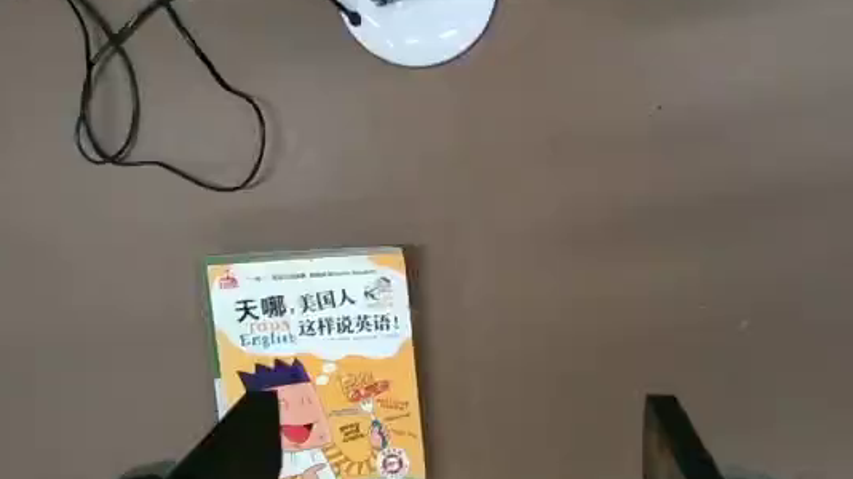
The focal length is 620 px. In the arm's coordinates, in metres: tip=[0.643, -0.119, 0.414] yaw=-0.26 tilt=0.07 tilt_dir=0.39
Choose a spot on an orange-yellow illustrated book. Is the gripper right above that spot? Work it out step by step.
Orange-yellow illustrated book: pixel (309, 324)
Where the gripper would land: (471, 219)
Offset right in the image ≈ -0.144 m
Offset up in the image ≈ -0.089 m
Image right, in the arm's axes = (cos(yaw), sin(yaw)) = (cos(-0.26), sin(-0.26)) = (0.966, -0.257)
Image up, in the arm's axes = (-sin(yaw), cos(yaw)) = (0.257, 0.966)
Move = offset right * image right + offset up * image up = -0.144 * (0.966, -0.257) + (-0.089) * (0.257, 0.966) = (-0.162, -0.049) m
Goal = tip + move = (0.643, -0.119) + (-0.162, -0.049) = (0.481, -0.168) m
Length of the move = sqrt((-0.162)^2 + (-0.049)^2) = 0.169 m
Lined up (within 0.02 m)? 0.169 >= 0.02, so no
